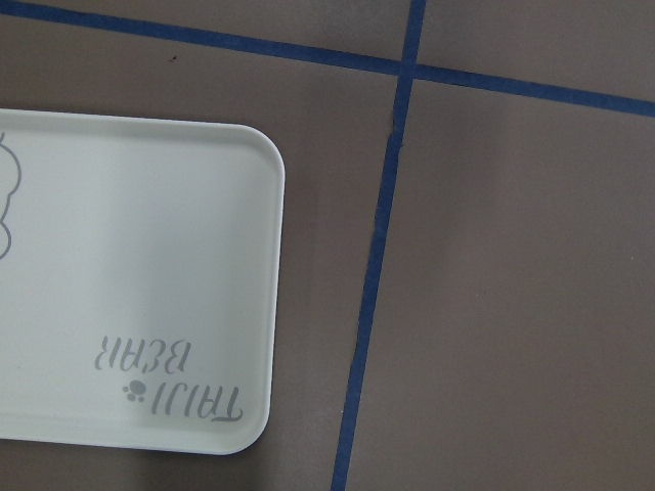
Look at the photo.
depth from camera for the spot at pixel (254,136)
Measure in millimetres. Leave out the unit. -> 320
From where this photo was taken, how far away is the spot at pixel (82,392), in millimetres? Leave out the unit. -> 331
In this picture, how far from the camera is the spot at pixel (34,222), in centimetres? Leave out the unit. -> 32.7
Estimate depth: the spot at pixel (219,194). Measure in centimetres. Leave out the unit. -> 32.6
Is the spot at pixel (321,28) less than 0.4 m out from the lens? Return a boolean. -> true
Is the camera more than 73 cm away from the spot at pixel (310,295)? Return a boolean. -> false
